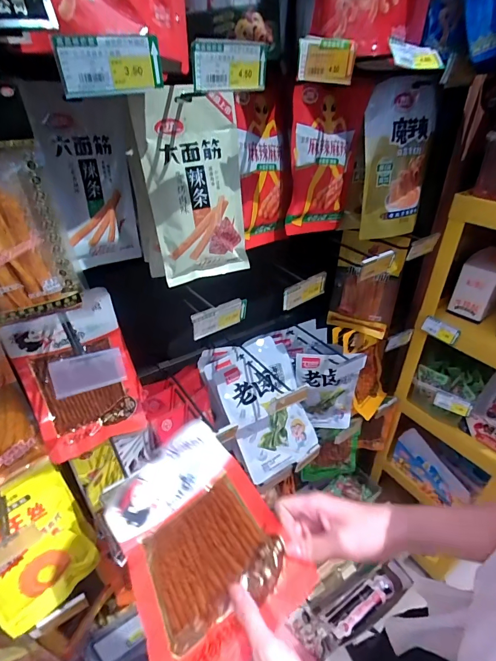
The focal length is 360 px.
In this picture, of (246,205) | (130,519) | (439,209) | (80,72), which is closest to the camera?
(80,72)

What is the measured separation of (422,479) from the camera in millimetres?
1135

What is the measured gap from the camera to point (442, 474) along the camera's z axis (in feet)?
3.805

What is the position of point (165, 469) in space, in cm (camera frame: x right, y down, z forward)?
(-11.7, 19.7, 50.3)

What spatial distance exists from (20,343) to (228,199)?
16.62 inches

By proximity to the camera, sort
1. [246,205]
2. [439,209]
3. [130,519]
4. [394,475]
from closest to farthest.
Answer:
1. [130,519]
2. [246,205]
3. [439,209]
4. [394,475]

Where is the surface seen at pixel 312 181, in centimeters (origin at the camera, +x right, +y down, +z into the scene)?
(11.9, -27.7, 66.1)

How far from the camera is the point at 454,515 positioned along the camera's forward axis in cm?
36.9

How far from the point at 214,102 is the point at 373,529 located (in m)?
0.563

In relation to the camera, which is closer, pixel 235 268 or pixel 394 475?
pixel 235 268

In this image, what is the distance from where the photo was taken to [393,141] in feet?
2.204

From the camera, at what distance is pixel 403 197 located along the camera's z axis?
28.69 inches

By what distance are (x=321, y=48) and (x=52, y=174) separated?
1.238ft

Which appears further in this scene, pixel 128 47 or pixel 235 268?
pixel 235 268

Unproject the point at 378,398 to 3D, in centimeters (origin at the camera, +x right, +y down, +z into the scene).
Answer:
(38.7, 20.0, 105.4)

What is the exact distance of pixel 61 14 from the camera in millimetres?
317

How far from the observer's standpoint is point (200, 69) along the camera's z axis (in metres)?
0.356

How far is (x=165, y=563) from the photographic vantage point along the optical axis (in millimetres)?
414

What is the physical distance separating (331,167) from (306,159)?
65mm

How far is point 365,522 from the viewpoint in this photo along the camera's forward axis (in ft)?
1.183

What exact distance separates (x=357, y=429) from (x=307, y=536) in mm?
681

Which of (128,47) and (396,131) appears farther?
(396,131)

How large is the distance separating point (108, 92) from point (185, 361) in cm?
58.4
